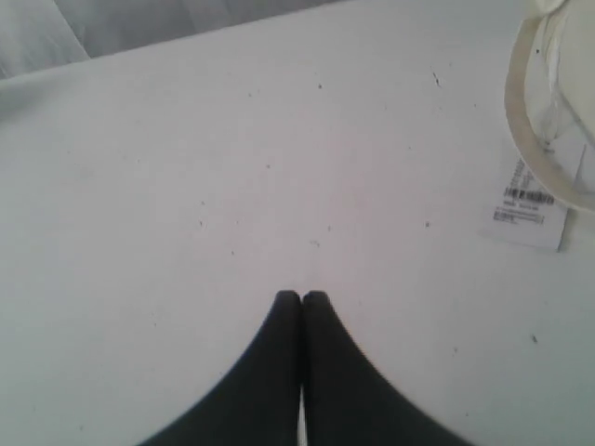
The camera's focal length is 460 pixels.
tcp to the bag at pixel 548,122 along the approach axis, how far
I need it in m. 0.210 m.
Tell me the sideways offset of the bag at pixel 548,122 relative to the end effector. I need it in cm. Right by 16.9 cm.
